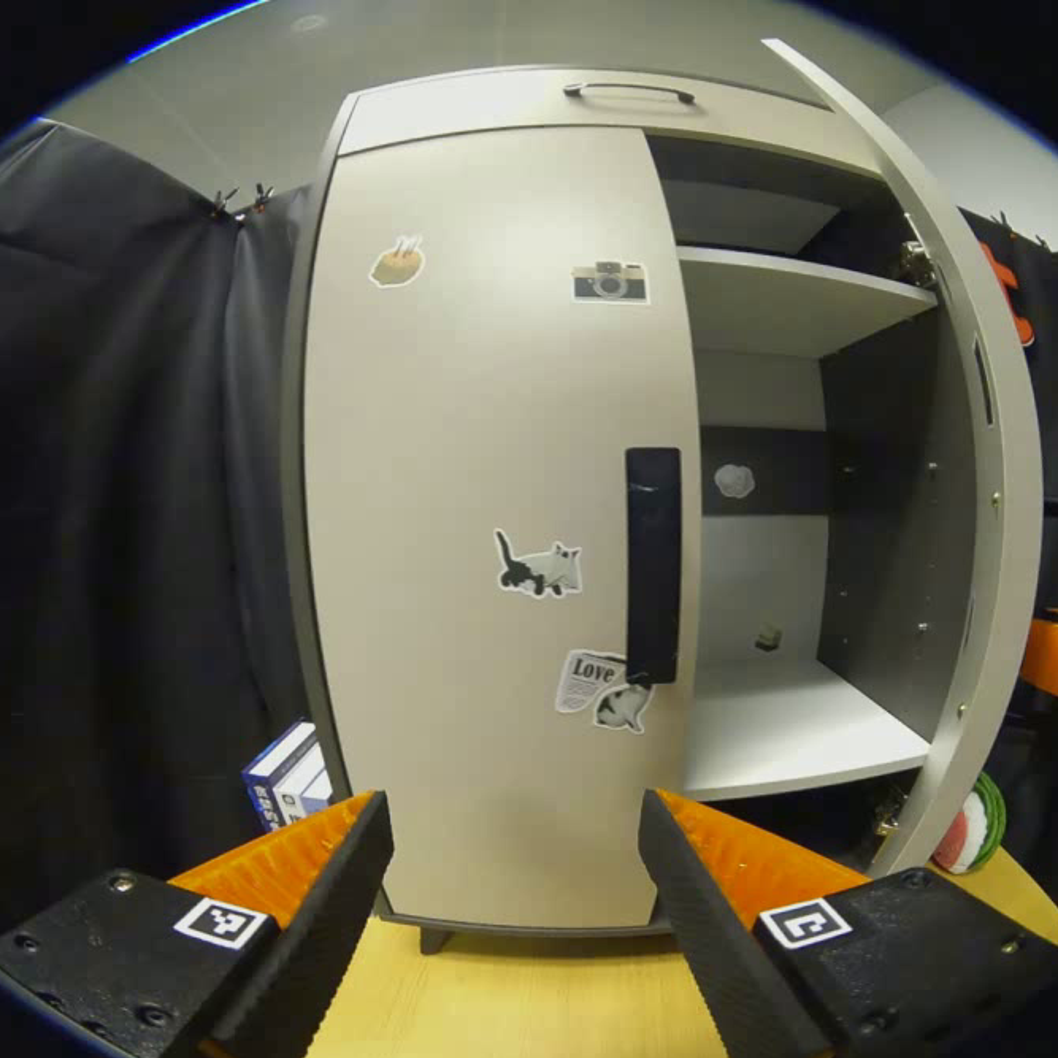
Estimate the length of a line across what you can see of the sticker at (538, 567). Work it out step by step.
Actual size: about 5.0 cm
Opposite edges: (499, 560), (579, 575)
Apparent size = sqrt((579 - 499)^2 + (575 - 560)^2) = 81 px
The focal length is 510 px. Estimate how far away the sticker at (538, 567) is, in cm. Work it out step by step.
Depth = focal length * actual size / apparent size = 510 * 5.0 / 81 = 31.5 cm
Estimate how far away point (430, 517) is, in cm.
30.9
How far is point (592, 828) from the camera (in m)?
0.349
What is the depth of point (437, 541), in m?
0.311
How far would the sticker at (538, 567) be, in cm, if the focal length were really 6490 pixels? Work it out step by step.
Depth = focal length * actual size / apparent size = 6490 * 5.0 / 81 = 400.6 cm
